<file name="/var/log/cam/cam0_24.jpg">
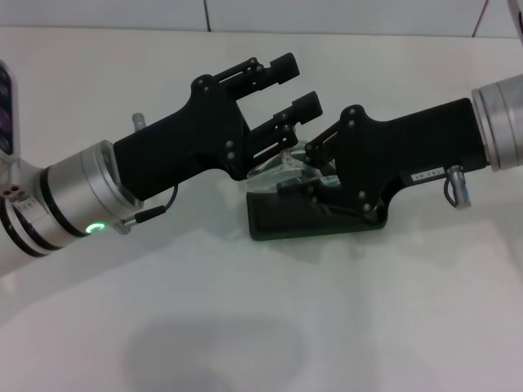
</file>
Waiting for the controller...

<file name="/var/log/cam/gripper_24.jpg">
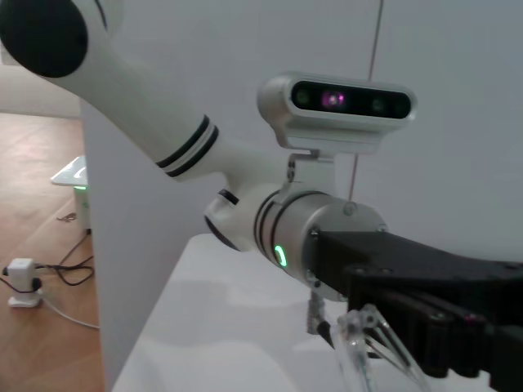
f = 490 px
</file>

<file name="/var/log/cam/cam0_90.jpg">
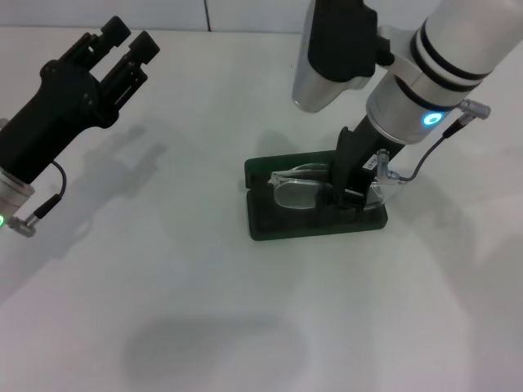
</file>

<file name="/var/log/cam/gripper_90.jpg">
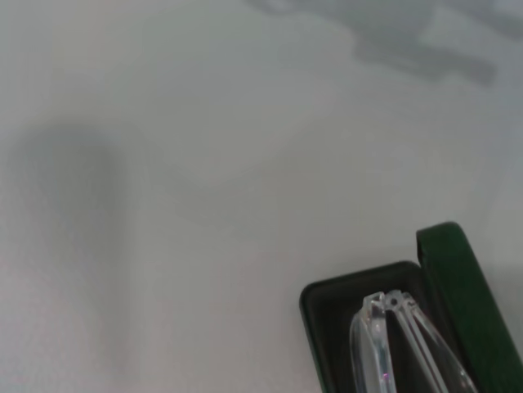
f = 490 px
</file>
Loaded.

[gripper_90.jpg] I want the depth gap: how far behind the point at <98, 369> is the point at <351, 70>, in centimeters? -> 6.6
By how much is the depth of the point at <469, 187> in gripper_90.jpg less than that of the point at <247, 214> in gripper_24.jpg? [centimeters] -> 8.0
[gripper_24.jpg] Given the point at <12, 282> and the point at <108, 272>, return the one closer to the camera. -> point at <108, 272>
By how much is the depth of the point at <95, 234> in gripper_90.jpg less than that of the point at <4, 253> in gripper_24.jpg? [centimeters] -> 146.9
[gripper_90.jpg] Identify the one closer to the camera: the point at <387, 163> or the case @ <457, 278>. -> case @ <457, 278>
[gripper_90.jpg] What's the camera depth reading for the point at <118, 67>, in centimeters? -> 31.8
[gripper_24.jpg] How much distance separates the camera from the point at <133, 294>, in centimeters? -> 77.2
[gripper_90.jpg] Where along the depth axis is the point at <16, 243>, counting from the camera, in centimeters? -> 27.6
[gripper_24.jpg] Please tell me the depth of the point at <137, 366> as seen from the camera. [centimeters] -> 46.2
